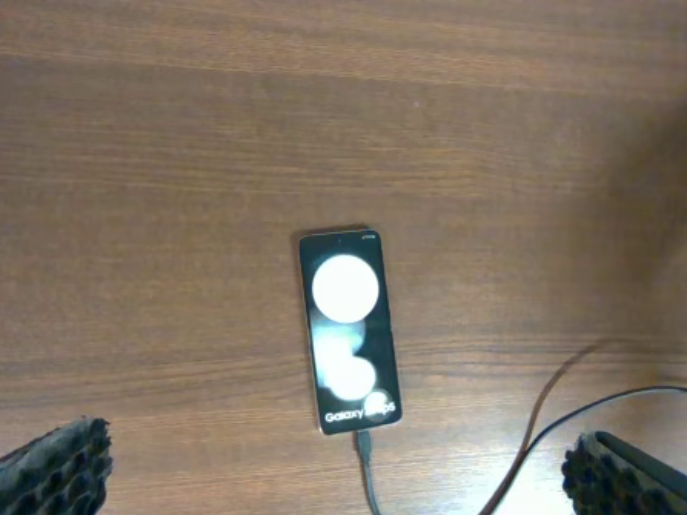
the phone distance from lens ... 42 cm.
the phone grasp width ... 7 cm.
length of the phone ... 17 cm.
